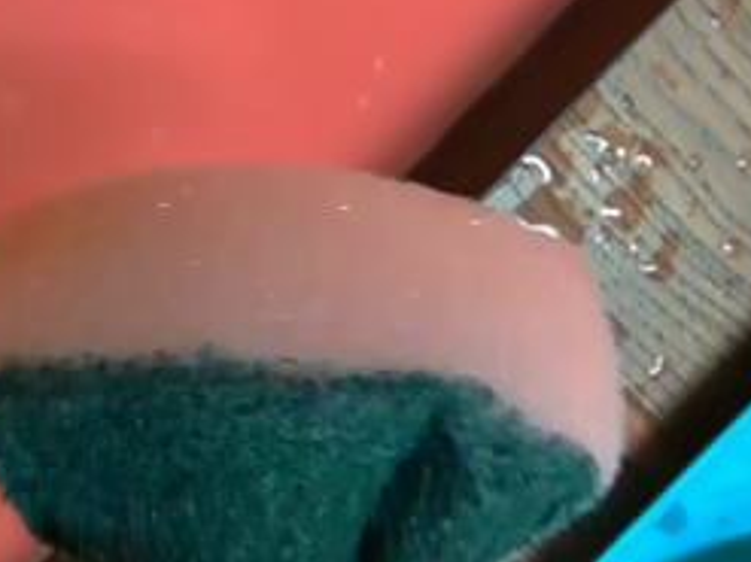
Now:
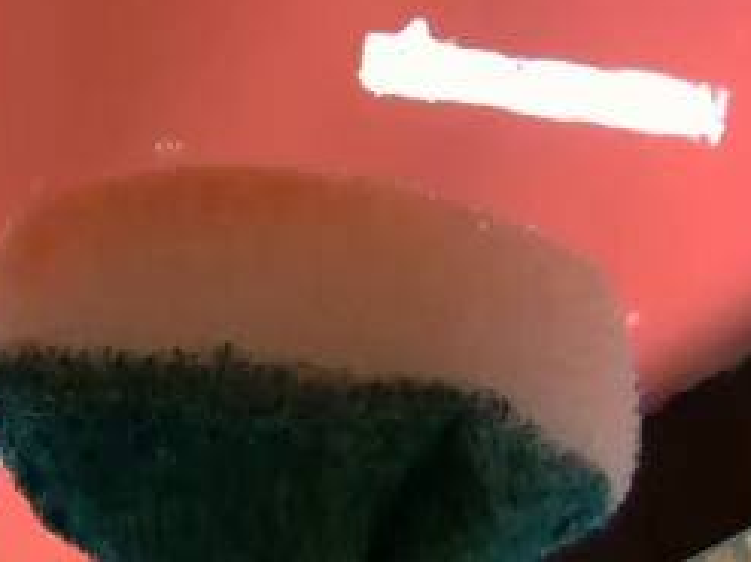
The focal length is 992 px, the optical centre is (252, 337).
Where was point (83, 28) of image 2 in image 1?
out of view
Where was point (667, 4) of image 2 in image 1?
out of view
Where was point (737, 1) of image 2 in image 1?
out of view
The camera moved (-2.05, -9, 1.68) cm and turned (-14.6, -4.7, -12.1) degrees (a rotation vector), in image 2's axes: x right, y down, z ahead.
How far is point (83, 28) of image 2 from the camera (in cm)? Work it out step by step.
Same point in image 1: out of view, so can't triangulate
Estimated depth ≈ 16.1 cm
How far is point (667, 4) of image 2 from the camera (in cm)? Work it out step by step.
Same point in image 1: out of view, so can't triangulate
Estimated depth ≈ 16.0 cm
